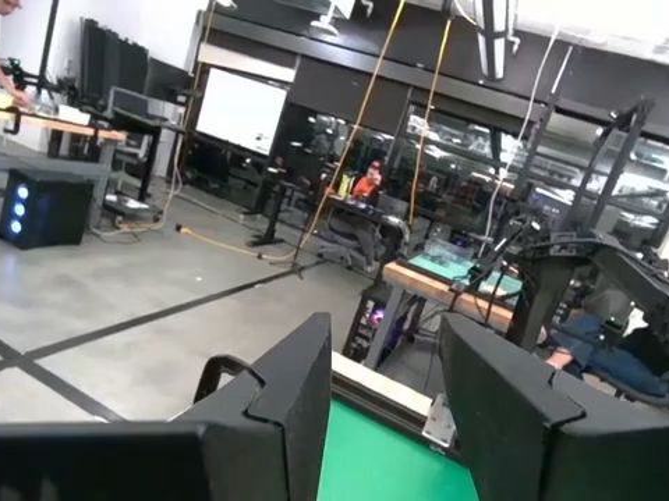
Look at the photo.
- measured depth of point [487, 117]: 4.97 m
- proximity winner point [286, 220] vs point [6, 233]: point [6, 233]
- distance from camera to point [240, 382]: 0.07 m
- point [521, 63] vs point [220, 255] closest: point [220, 255]
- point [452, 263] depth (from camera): 2.55 m
